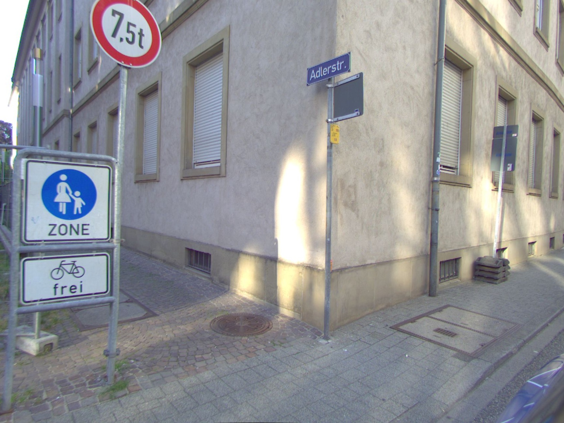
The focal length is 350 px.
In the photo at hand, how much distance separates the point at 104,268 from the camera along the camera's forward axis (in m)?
7.12

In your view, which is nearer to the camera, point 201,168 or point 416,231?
point 416,231

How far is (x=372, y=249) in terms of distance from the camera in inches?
187

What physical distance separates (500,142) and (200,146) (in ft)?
19.7

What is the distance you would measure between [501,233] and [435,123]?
4.09m

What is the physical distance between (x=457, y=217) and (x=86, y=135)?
1287cm

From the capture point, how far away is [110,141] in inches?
431

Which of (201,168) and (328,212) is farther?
(201,168)

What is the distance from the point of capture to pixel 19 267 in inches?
265

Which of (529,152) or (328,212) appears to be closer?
(328,212)

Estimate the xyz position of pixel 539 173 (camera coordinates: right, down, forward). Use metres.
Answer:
(7.69, -1.11, 11.08)

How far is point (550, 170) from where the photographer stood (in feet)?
37.8

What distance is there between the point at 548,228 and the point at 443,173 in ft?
26.7

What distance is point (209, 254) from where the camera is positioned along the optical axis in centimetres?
630

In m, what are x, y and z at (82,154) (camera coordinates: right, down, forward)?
(-8.10, -2.22, 13.66)

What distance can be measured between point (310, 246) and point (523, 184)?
7934 millimetres

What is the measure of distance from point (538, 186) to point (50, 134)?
70.7ft

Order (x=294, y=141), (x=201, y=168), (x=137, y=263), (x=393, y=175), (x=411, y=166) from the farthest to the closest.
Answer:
1. (x=137, y=263)
2. (x=201, y=168)
3. (x=411, y=166)
4. (x=393, y=175)
5. (x=294, y=141)

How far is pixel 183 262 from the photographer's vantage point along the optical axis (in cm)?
686

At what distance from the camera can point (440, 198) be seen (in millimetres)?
5752

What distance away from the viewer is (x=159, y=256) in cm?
776

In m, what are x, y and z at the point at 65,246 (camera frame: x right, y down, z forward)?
(-6.50, 1.00, 10.07)

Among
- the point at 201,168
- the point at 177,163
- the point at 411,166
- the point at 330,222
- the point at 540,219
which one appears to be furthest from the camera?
the point at 540,219
